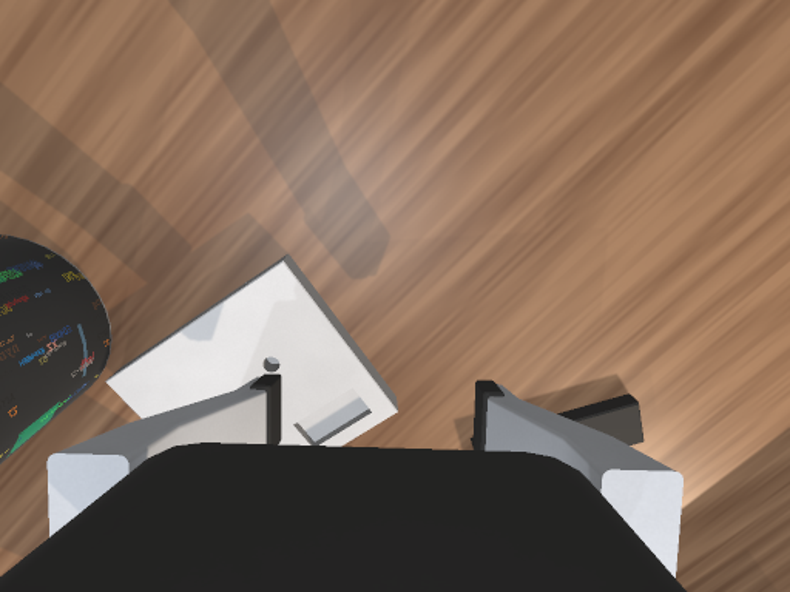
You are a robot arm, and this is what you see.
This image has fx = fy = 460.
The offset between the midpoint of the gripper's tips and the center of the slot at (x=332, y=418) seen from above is 2.6 cm.
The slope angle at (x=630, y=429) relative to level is 0 degrees.
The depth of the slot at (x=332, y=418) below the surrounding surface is 0.5 cm.
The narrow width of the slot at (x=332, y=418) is 1.4 cm.
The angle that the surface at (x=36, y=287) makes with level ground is 90 degrees.
